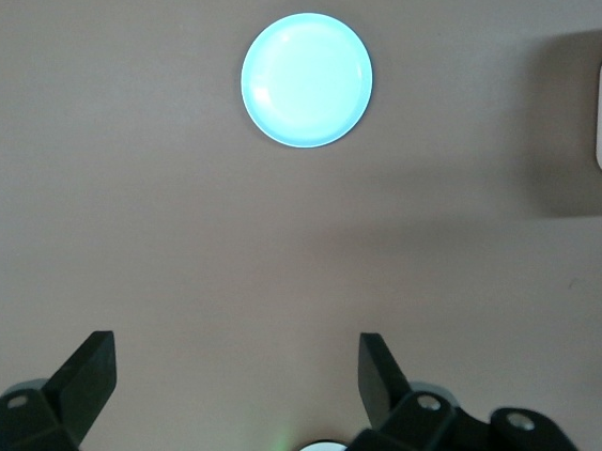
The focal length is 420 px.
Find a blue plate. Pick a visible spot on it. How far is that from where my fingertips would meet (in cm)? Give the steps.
Where the fingertips would meet: pixel (237, 355), depth ≈ 16.4 cm
Blue plate: pixel (306, 74), depth ≈ 59.4 cm
Ahead = object depth - fingertip depth = 59.4 - 16.4 = 43.0 cm
Right of the fingertips ≈ 7.2 cm
Down from the fingertips ≈ -24.1 cm
Distance = √(ahead² + right² + down²) = √(43.0² + 7.2² + (-24.1)²) = 49.8 cm
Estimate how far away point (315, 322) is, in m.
0.66
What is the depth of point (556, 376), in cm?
64.4
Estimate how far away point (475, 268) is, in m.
0.63
